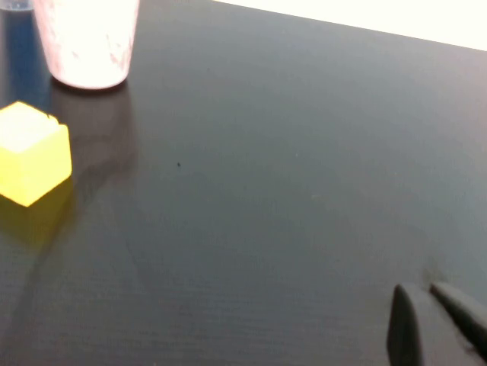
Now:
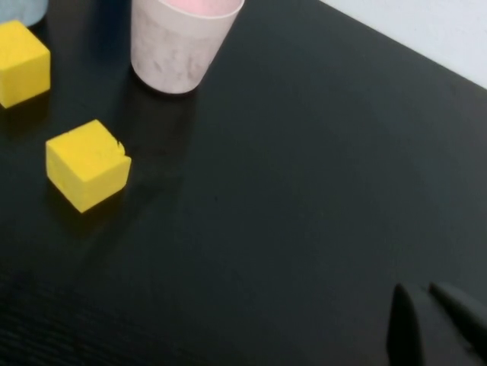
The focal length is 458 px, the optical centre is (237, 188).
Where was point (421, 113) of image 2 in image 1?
[358, 60]
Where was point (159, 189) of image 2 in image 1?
[113, 168]
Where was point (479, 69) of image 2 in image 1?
[394, 19]
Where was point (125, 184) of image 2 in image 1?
[71, 169]
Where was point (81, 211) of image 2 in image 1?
[27, 205]
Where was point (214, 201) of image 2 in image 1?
[178, 167]
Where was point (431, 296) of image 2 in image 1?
on the gripper
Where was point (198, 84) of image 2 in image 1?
[126, 74]
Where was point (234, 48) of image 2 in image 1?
[155, 43]
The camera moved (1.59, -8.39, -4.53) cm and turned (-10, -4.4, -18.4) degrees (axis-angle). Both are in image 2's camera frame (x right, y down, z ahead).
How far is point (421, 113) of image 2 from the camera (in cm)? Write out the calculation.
In image 1: (358, 60)
Lens distortion: small
Without the rotation = (358, 60) rotated by (10, 4.4, 18.4) degrees = (456, 21)
Shift in y = 21 - 113 = -92 px
Pixels from centre = 21 - 188 = -167 px
Depth = (focal length * move down - pixels from centre * move ahead) / shift = (458 * (-8.39) - (-167) * (-4.53)) / (-92) = (-3842.62 - 756.51) / (-92) = -4599.13 / (-92) = 50.0 cm
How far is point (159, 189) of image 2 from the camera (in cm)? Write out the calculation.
In image 1: (113, 168)
Lens distortion: small
Without the rotation = (113, 168) rotated by (10, 4.4, 18.4) degrees = (172, 55)
Shift in y = 55 - 189 = -134 px
Pixels from centre = 55 - 188 = -133 px
Depth = (focal length * move down - pixels from centre * move ahead) / shift = (458 * (-8.39) - (-133) * (-4.53)) / (-134) = (-3842.62 - 602.49) / (-134) = -4445.11 / (-134) = 33.2 cm
